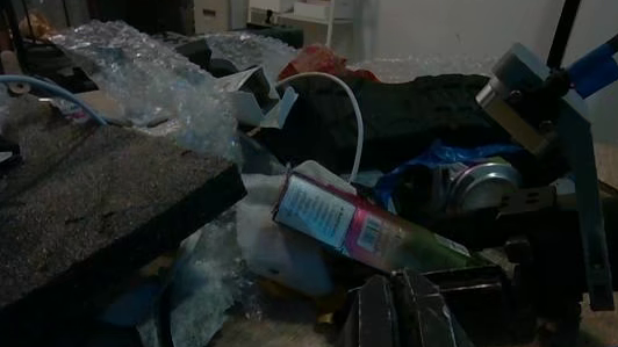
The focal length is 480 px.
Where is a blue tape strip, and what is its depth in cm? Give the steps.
Position in the image: (594, 72)
Opposite edges: (573, 83), (613, 60)
Span in pixels = √((613 − 573)² + (83 − 60)²) = 46 px
True span ≈ 1.9 cm
Distance from the camera = focal length × true span ÷ span in pixels = 480 × 1.9 ÷ 46 = 19.8 cm
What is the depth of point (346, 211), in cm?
25.4
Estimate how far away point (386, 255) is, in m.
0.258
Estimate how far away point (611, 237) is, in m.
0.227
